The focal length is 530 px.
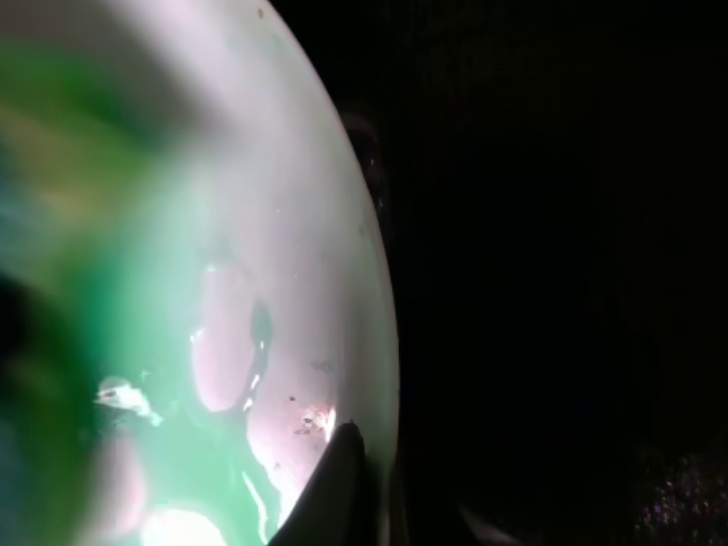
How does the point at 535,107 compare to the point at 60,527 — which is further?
the point at 60,527

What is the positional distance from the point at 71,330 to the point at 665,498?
12.4 cm

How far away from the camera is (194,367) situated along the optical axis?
10.7cm

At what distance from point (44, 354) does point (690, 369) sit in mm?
132

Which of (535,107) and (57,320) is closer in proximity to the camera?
(535,107)

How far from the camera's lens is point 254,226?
0.101 meters

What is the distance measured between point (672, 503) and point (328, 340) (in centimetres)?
6.8

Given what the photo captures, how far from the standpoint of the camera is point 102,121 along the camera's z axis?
4.26 inches

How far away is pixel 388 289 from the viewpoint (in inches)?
3.73

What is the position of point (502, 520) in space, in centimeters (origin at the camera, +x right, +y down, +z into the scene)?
(2.6, 4.7, 9.8)

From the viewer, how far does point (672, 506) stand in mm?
92

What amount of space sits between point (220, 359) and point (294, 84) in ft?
0.180

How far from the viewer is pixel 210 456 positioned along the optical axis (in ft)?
0.356

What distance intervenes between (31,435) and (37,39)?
86 millimetres

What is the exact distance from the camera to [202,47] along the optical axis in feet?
0.325

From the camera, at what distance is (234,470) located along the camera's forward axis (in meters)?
0.107

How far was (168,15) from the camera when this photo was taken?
3.94 inches

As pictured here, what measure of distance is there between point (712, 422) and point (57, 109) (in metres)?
0.140

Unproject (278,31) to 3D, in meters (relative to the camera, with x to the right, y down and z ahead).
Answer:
(-0.015, -0.043, 0.094)

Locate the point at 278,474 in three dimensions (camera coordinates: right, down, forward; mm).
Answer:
(-17, 40, 105)
